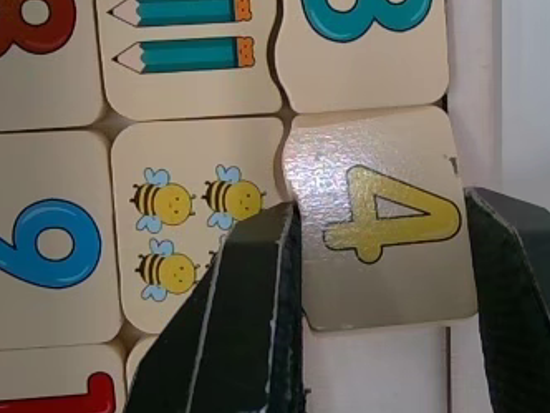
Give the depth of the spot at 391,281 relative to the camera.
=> 10.2 centimetres
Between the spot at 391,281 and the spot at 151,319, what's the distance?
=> 4.2 centimetres
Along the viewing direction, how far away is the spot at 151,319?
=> 11.2 centimetres
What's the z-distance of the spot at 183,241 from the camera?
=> 10.9 centimetres
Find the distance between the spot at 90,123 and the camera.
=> 10.5 centimetres
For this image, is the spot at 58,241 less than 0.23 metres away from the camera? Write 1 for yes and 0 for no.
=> 1
